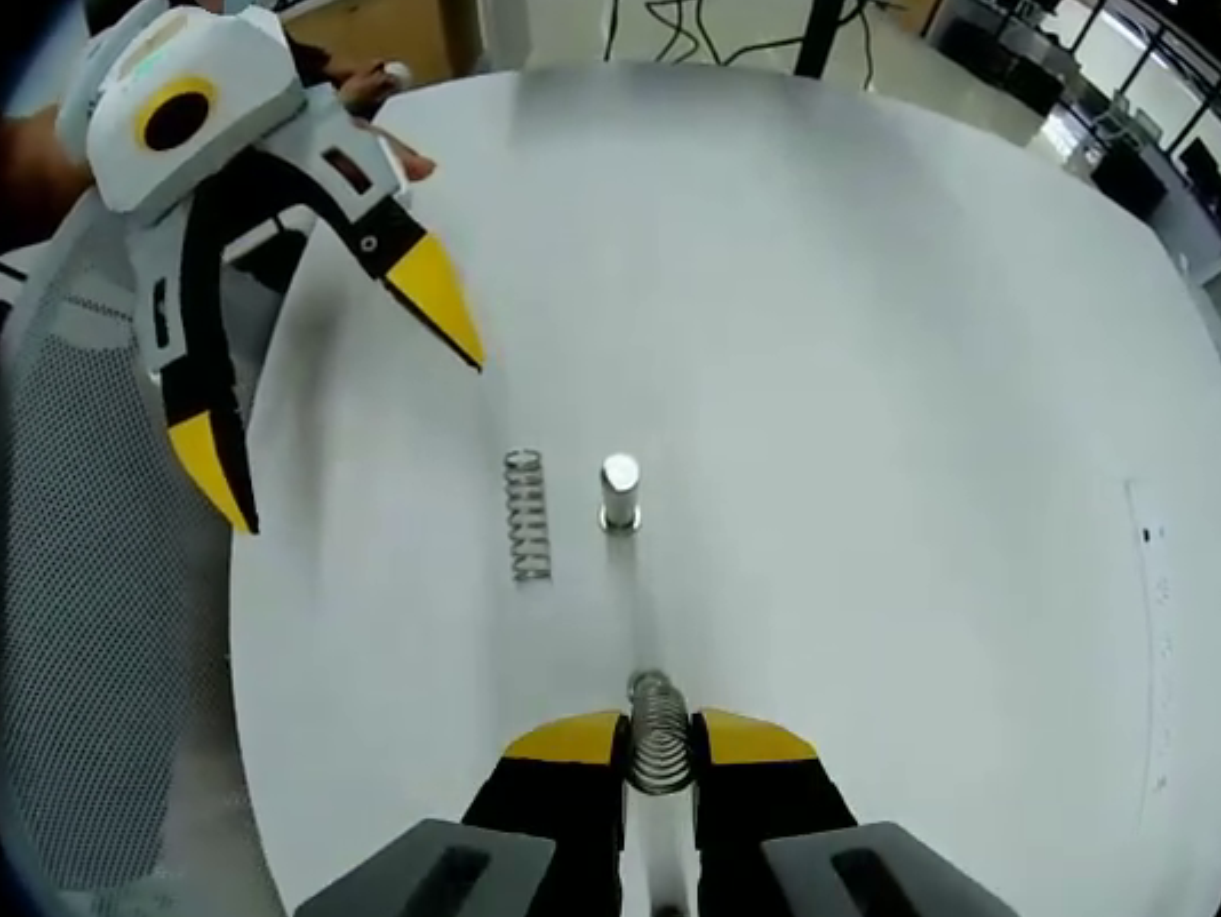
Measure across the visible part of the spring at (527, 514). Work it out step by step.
Actual size ≈ 5.5 cm
Endpoints: (522, 448), (532, 578)
Size in pixels = √((532 - 522)² + (578 - 448)²) = 130 px
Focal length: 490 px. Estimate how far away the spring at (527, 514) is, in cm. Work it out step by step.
Depth = focal length × actual size / size in pixels = 490 × 5.5 / 130 = 20.7 cm
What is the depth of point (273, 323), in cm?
22.3
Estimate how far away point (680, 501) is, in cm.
19.8
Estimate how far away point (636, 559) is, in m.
0.19
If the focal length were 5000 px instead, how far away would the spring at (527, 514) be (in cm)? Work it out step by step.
Depth = focal length × actual size / size in pixels = 5000 × 5.5 / 130 = 211.5 cm
